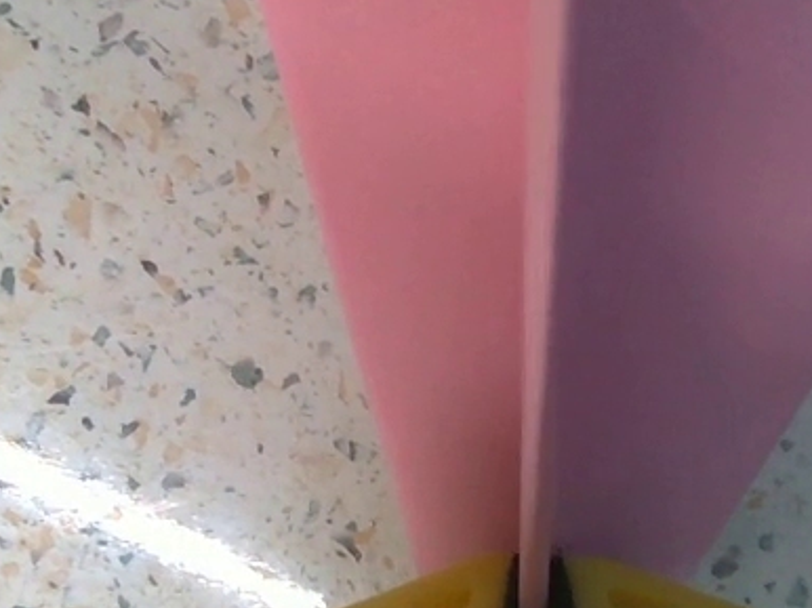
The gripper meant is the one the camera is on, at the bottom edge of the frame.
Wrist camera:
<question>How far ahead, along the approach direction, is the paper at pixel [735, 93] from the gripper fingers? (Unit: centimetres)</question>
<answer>~2.9 centimetres</answer>
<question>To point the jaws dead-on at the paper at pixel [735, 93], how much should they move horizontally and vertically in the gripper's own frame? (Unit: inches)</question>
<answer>right 0.9 inches and up 2.0 inches</answer>
